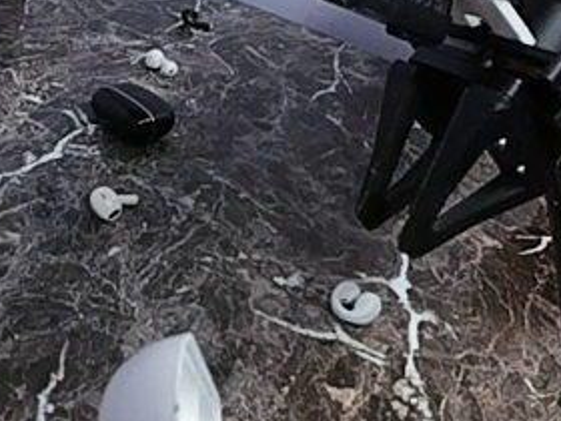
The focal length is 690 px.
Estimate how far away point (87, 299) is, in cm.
30.5
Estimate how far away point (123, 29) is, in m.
0.59
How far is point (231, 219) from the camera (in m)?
0.40
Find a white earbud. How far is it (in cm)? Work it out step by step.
Location: (357, 305)
Opposite edges: (332, 293), (376, 317)
Size in pixels = sqrt((376 - 332)^2 + (317 - 293)^2) = 50 px
True size ≈ 2.7 cm
Distance from the camera = focal length * true size / size in pixels = 690 * 2.7 / 50 = 37.3 cm
